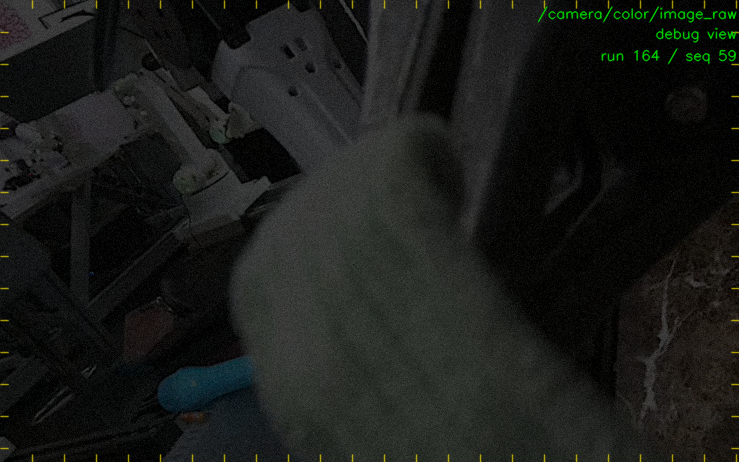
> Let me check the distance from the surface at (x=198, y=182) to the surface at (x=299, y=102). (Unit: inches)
37.8 inches
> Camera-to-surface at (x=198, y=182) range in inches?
51.9 inches
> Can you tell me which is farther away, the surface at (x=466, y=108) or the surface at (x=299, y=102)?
The surface at (x=299, y=102)
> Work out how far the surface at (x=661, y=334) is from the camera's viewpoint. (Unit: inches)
18.6 inches
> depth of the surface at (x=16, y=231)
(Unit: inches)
96.9 inches
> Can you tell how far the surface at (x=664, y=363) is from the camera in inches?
17.5 inches
